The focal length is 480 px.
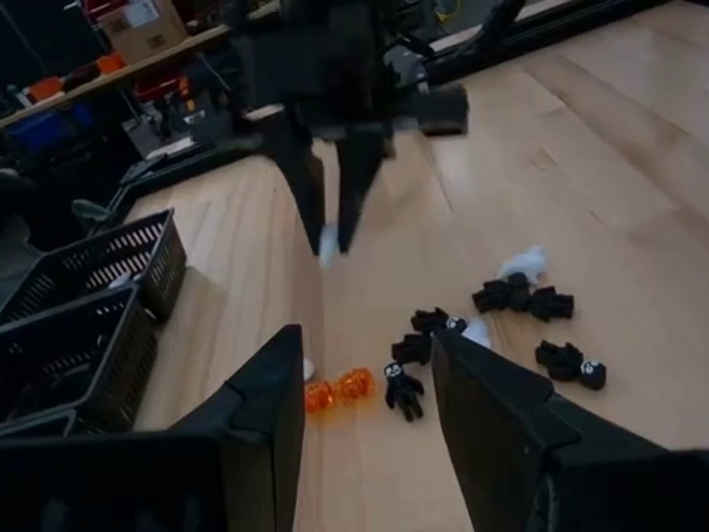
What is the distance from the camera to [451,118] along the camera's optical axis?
0.920 feet

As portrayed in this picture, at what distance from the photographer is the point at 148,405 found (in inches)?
12.82

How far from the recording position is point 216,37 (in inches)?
93.40

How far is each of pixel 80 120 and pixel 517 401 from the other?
125.51 inches

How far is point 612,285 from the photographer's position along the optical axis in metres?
0.27

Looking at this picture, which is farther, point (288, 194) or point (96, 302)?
point (288, 194)

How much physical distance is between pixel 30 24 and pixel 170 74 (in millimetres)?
1645

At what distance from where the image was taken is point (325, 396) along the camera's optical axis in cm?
27.3

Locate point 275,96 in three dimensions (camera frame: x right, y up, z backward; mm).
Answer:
(-45, 95, -270)

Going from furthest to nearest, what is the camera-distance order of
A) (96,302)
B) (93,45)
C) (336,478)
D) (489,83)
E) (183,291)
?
(93,45), (489,83), (183,291), (96,302), (336,478)

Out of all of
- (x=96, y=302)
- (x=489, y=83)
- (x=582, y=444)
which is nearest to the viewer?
(x=582, y=444)

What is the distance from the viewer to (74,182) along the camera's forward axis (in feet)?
7.91

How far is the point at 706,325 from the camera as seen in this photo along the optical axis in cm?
23.2

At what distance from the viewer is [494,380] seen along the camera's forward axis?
7.9 cm

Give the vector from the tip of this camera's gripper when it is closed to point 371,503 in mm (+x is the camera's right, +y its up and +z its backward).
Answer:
(-1, -90, -112)

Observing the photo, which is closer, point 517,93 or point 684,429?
point 684,429

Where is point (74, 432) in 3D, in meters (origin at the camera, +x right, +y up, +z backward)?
(-0.155, -0.092, -0.260)

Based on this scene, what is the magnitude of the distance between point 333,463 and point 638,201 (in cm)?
25.5

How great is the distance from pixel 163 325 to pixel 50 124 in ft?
9.36

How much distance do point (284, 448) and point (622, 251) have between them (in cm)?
27.8

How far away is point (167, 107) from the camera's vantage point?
2410 mm

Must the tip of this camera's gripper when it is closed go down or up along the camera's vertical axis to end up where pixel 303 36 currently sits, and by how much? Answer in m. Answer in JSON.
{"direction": "up", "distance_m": 0.140}

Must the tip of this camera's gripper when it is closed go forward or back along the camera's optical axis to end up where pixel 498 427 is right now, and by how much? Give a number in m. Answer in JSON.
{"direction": "back", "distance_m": 0.035}

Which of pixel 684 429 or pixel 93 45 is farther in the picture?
pixel 93 45

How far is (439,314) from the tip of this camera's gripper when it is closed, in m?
0.18

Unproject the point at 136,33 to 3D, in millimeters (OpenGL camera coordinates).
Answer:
(-1031, 1101, -2246)
